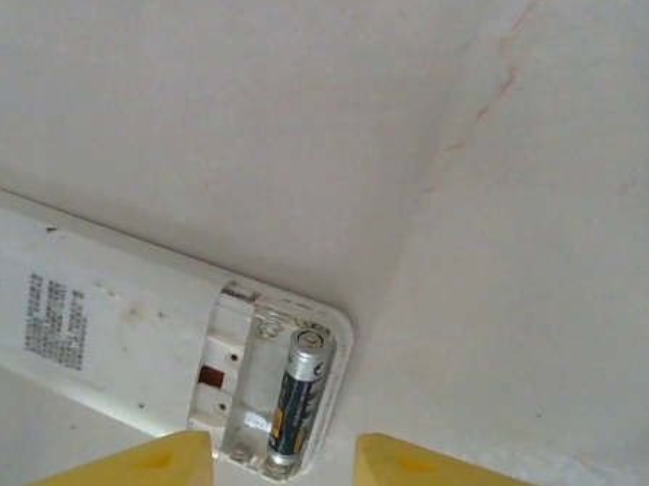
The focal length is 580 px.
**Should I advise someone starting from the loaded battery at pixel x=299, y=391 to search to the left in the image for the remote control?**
Yes.

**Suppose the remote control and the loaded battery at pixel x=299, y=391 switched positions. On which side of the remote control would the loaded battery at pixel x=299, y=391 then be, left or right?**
Left.

